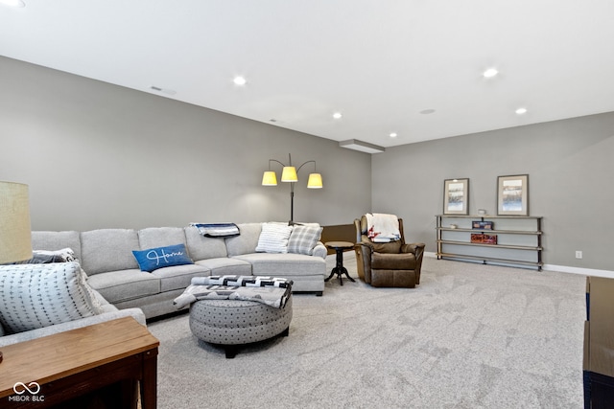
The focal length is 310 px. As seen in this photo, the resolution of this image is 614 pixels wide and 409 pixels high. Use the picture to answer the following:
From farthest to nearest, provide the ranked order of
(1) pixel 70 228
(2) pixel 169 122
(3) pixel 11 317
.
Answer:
1. (2) pixel 169 122
2. (1) pixel 70 228
3. (3) pixel 11 317

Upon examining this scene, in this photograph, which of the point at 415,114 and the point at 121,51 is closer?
the point at 121,51

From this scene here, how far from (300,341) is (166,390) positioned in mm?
1037

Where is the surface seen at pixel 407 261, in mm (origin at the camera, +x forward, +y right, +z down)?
(4055, 1333, 765)

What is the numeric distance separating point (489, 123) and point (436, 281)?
2.96 m

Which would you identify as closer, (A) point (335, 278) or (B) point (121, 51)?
(B) point (121, 51)

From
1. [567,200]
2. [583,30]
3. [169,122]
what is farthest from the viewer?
[567,200]

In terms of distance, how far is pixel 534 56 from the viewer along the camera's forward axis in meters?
2.93

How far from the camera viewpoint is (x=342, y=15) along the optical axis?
2.31m

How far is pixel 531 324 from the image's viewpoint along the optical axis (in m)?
2.88

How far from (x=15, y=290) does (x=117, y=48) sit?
2428mm

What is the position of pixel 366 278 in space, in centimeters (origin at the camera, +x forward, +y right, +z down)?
(423, 83, 103)

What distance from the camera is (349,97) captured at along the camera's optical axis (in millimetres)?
4027

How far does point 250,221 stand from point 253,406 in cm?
350

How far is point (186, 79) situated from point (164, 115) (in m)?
0.81

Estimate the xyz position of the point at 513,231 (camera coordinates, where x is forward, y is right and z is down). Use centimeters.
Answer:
(552, 374, 49)

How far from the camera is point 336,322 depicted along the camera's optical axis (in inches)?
115

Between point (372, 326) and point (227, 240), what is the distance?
2240 millimetres

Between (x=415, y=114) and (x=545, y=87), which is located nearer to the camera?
(x=545, y=87)

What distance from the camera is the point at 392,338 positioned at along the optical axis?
2561mm

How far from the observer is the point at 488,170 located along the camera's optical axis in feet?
19.3

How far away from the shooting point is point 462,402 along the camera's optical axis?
1.75 metres

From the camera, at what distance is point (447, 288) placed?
162 inches
